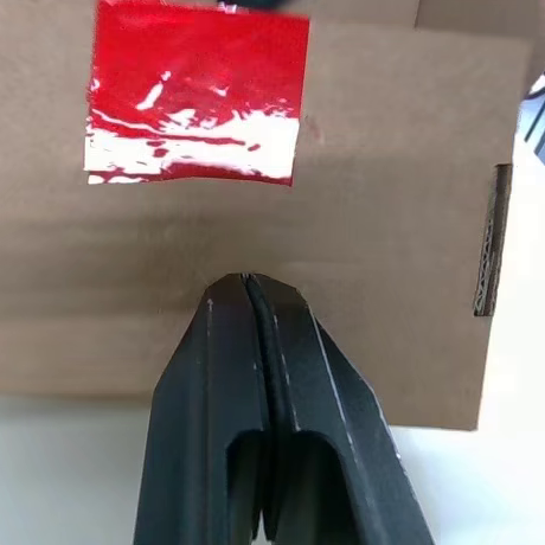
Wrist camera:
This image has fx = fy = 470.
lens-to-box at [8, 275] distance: 9.5 cm
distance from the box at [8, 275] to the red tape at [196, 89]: 5.4 cm
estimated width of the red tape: 4.3 cm
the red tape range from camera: 9.2 cm
